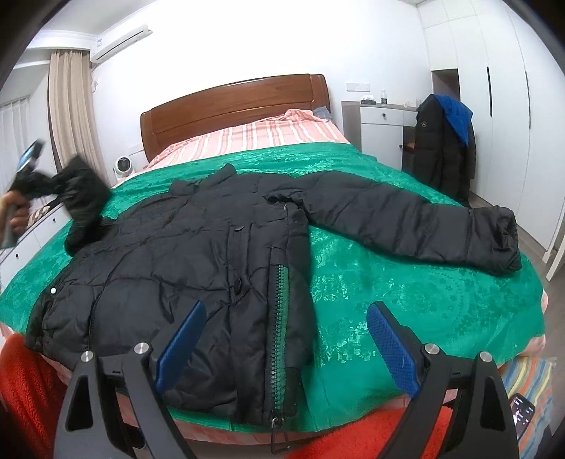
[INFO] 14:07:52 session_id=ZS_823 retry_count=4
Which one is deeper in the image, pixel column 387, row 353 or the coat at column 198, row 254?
coat at column 198, row 254
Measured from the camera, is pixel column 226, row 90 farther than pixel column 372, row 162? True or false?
true
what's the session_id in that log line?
The session_id is ZS_823.
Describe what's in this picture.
A bedroom where a black padded garment is spread out on a bed with a shiny green cover, with blue-padded gripper jaws in the foreground and white cabinets around the room.
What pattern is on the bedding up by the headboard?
It has stripes.
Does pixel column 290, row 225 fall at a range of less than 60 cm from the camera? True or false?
true
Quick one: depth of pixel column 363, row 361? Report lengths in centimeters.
16.5
